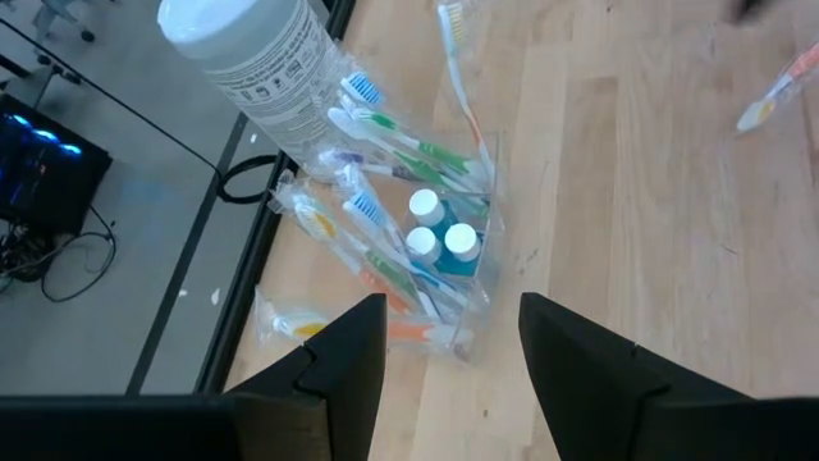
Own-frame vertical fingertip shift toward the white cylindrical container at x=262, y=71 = Up.
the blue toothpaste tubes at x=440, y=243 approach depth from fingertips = 18.9 cm.
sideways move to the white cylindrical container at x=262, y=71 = Left: 12.6 cm.
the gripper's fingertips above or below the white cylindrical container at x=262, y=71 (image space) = Below.
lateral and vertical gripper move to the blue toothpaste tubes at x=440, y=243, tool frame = Right: 1.0 cm / down: 5.6 cm.
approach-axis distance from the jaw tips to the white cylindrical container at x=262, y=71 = 24.5 cm.
